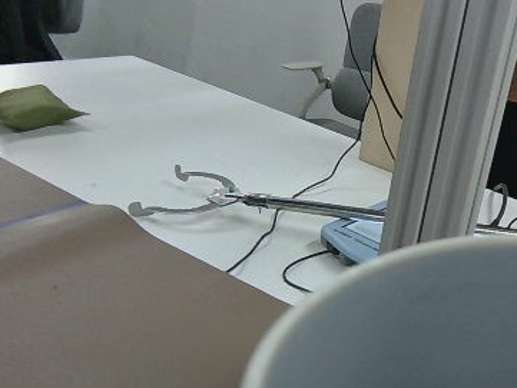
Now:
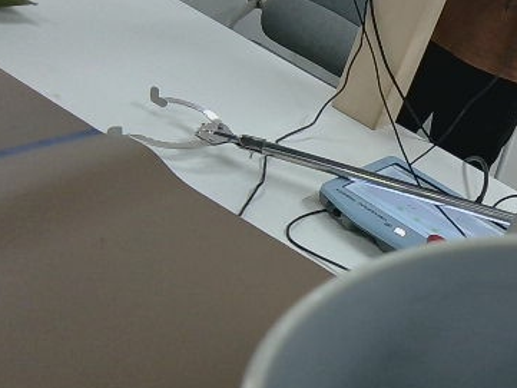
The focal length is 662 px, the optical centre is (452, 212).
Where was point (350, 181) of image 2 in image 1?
[351, 221]
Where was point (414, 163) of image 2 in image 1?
hidden
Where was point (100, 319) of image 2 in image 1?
[29, 350]
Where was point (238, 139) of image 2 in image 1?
[244, 198]
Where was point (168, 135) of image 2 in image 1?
[186, 203]
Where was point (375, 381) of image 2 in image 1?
moved
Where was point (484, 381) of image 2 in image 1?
moved
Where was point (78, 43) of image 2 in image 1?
[122, 140]
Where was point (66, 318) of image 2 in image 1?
out of view
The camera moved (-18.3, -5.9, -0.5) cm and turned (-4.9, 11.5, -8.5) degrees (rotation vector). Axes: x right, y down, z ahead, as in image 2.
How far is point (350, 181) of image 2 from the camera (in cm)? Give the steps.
In image 1: (351, 221)
Lens distortion: small
Corrected for the turn = (351, 221) rotated by (4.9, -11.5, 8.5) degrees = (213, 137)
Shift in x = 213 - 350 = -137 px
Pixels from centre = 213 - 452 = -239 px
Depth = (focal length · move right - pixels from centre · move ahead) / shift = (662 · (-18.3) - (-239) · (-0.5)) / (-137) = (-12114.6 - 119.5) / (-137) = -12234.1 / (-137) = 89.3 cm
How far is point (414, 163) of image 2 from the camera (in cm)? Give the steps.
In image 1: hidden, so can't triangulate
Depth ≈ 112.3 cm
